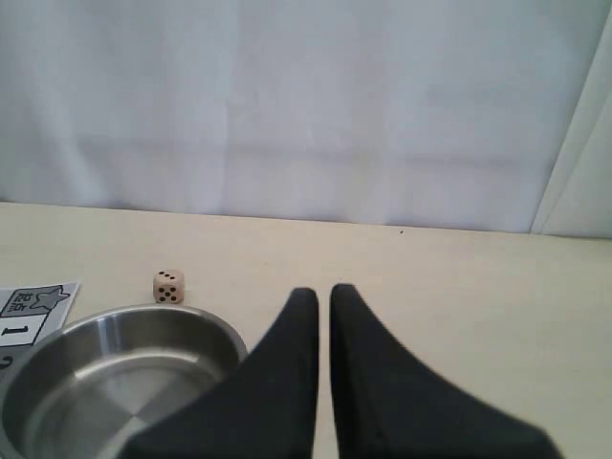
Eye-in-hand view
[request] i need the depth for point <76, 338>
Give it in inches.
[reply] 15.7 inches or so.
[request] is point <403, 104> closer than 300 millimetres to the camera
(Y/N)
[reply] N.
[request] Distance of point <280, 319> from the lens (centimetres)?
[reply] Approximately 9.6 centimetres.
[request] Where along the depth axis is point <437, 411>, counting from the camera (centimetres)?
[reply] 6.1 centimetres, roughly.
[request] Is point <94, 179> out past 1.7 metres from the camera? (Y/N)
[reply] N.
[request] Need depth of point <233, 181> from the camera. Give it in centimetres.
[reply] I'd estimate 69.7 centimetres.
